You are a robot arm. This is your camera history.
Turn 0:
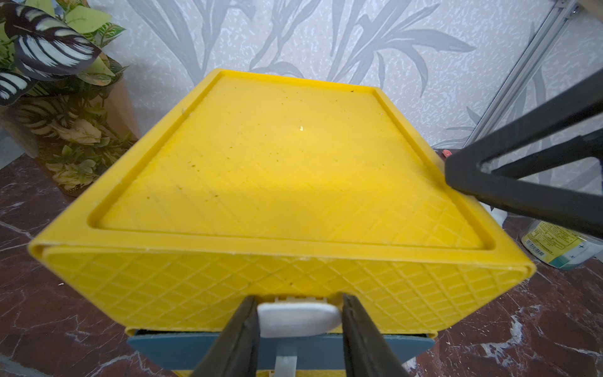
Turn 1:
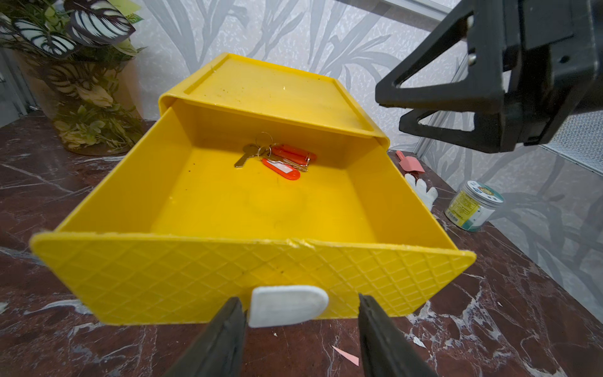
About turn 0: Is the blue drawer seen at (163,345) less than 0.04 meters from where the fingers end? nope
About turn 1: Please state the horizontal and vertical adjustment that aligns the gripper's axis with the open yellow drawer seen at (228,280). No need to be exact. left by 0.03 meters, up by 0.01 meters
